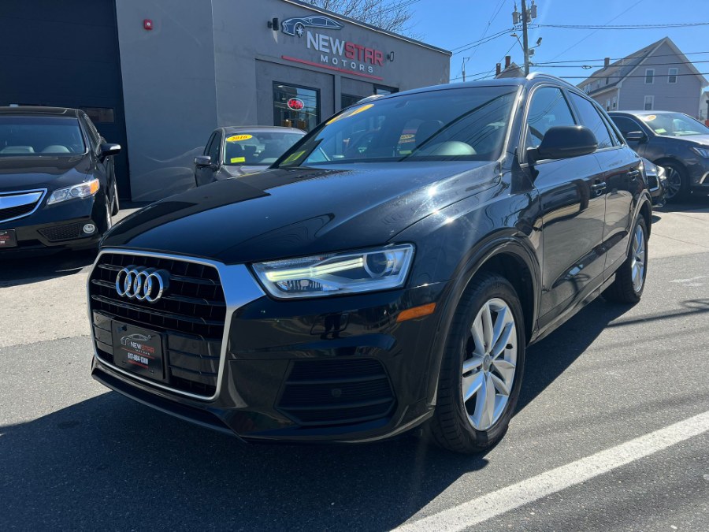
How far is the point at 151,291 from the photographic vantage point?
2119 mm

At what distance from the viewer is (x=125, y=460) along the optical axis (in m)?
2.46

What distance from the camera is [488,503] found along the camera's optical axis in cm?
213

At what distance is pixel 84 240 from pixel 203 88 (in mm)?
7659

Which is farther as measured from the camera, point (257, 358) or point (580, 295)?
point (580, 295)

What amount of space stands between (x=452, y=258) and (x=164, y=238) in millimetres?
1161

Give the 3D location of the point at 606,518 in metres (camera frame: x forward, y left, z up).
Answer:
(2.04, -0.93, -0.93)

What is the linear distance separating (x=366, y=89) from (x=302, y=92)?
2.74 m

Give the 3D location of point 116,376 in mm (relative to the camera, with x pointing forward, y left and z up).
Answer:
(2434, 1049, -485)

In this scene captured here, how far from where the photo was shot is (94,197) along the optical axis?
19.1 feet

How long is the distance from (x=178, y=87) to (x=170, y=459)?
11.3m

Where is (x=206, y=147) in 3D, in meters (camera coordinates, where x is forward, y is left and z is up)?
(9.12, 2.44, 1.95)

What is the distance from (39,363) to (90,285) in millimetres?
1528

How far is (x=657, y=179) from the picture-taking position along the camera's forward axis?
8.55 m

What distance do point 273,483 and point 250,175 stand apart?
5.96ft

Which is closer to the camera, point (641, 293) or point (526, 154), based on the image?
point (526, 154)

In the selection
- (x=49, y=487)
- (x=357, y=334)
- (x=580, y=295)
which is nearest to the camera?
(x=357, y=334)

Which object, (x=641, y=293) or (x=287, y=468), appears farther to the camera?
(x=641, y=293)

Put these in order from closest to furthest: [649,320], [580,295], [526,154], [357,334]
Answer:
[357,334]
[526,154]
[580,295]
[649,320]

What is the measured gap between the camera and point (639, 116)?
11281 millimetres

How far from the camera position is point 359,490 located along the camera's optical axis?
222 cm

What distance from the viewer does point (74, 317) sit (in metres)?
4.60

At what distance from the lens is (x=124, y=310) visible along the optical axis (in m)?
2.29
